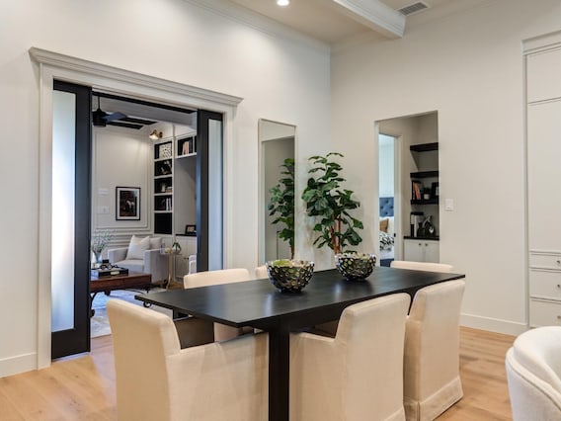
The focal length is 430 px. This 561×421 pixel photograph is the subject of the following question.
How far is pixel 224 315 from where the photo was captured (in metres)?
1.77

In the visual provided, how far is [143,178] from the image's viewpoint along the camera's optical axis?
8174 millimetres

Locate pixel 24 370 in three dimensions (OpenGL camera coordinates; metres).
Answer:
(-1.86, -1.16, -3.14)

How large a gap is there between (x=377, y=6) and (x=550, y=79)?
6.01ft

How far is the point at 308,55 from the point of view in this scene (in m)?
5.42

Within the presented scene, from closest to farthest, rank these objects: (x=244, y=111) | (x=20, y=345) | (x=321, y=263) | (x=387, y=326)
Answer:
1. (x=387, y=326)
2. (x=20, y=345)
3. (x=244, y=111)
4. (x=321, y=263)

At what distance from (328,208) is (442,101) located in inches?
68.1

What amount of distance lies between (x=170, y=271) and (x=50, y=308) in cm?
355

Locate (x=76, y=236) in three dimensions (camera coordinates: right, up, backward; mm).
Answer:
(-1630, -209, -3457)

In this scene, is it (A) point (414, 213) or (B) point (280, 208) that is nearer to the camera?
(B) point (280, 208)

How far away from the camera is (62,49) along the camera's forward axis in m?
3.36

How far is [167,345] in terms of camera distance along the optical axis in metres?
1.61

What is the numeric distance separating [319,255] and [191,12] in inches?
124

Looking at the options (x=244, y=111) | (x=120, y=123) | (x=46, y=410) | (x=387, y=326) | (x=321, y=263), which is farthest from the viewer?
(x=120, y=123)

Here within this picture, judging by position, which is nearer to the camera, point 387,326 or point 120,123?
point 387,326

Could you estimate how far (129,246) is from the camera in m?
7.19

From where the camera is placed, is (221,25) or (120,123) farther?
(120,123)

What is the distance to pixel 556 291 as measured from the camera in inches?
151

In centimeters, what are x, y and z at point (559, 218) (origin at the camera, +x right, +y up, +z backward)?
(250, -8, -384)

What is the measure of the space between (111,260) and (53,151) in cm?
403

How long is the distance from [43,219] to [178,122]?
3105 mm

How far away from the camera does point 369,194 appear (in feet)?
17.5

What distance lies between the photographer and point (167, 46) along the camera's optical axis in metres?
4.00
